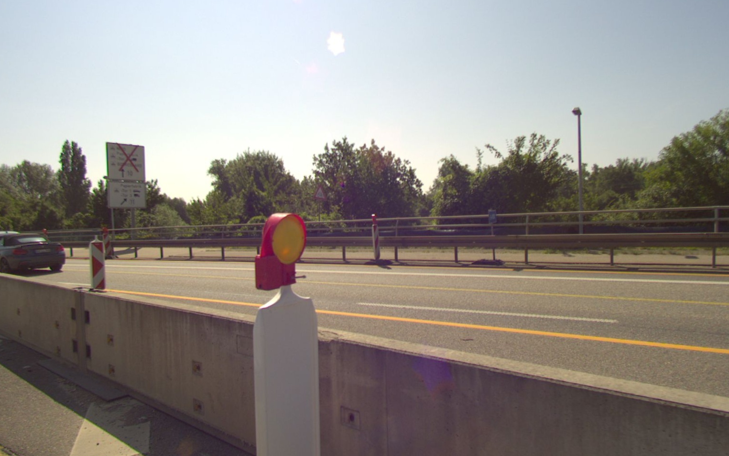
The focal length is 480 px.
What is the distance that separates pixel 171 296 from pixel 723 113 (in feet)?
52.3

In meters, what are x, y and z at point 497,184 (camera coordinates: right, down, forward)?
(4.94, -1.56, 17.91)

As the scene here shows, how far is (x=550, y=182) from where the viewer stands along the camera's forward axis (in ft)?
56.8

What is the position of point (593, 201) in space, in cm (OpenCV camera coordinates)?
(801, -90, 1691)

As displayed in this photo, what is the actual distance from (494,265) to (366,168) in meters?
15.3

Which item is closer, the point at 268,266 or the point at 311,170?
the point at 268,266

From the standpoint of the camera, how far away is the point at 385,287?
35.4ft

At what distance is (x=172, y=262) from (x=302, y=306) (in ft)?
47.8

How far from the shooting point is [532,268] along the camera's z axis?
12927mm

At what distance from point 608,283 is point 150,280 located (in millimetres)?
12673

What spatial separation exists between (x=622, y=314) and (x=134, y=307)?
28.4 feet

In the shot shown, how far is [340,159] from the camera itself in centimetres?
3242

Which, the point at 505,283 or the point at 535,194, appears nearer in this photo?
the point at 505,283

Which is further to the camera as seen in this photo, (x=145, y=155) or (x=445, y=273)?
(x=145, y=155)

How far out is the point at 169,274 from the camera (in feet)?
53.4

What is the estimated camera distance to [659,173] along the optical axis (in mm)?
15814

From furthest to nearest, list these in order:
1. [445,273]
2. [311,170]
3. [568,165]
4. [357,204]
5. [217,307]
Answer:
[311,170] → [357,204] → [568,165] → [445,273] → [217,307]

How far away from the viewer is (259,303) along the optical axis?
30.1 ft

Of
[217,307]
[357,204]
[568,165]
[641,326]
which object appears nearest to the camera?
[641,326]

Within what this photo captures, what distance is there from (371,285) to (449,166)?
9.48m

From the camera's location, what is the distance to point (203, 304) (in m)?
9.52

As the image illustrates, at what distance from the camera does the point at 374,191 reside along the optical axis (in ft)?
87.9

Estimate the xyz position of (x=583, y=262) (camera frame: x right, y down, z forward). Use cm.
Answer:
(601, 92, 1329)
